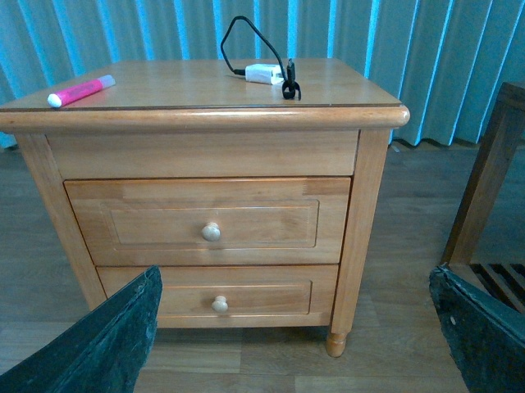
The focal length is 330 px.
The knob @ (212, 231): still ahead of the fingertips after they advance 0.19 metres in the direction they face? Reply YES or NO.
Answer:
YES
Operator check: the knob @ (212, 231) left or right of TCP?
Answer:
left
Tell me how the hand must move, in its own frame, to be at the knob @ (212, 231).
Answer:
left 0.078 metres; down 0.187 metres; forward 0.285 metres
